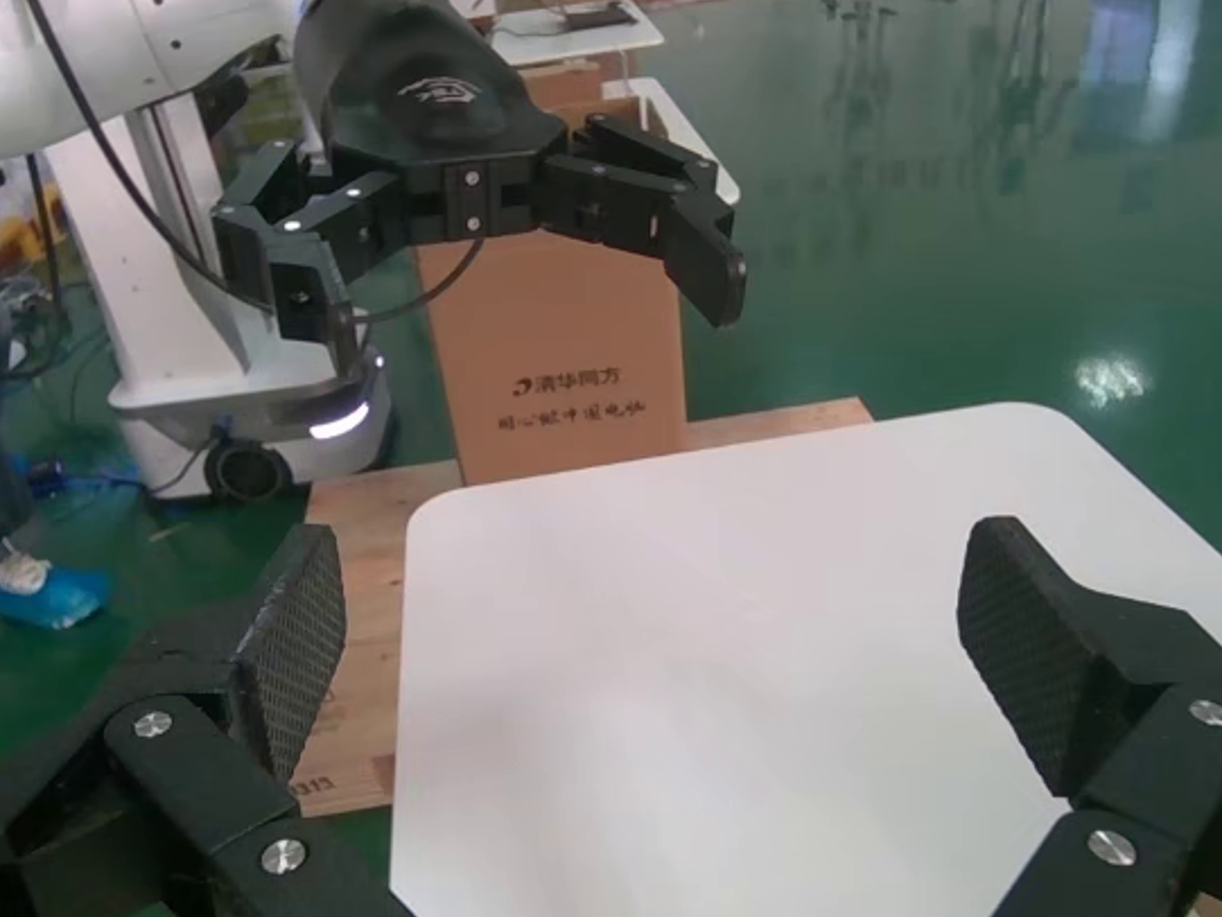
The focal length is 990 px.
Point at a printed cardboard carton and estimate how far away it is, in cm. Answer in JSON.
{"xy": [561, 376], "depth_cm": 146.4}
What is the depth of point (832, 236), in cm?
258.3
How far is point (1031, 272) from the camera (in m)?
2.336
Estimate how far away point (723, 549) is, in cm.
71.4
